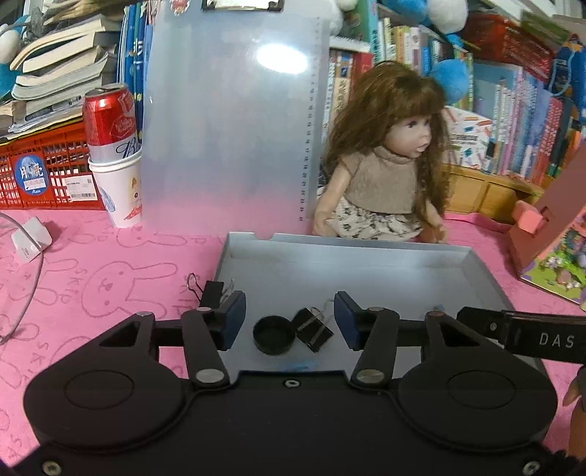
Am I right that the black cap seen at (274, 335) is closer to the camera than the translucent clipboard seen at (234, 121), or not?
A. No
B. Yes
B. Yes

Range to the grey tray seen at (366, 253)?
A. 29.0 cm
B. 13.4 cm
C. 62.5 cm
A. 29.0 cm

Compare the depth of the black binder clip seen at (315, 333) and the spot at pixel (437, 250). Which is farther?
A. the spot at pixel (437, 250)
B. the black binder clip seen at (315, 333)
A. the spot at pixel (437, 250)

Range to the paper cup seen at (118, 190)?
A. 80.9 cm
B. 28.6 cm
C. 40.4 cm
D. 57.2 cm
B. 28.6 cm

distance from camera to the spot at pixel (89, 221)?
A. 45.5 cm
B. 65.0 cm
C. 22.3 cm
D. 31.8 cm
D. 31.8 cm

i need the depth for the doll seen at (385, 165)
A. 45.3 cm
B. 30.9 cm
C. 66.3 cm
B. 30.9 cm

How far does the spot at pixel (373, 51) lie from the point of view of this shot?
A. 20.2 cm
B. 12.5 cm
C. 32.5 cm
C. 32.5 cm

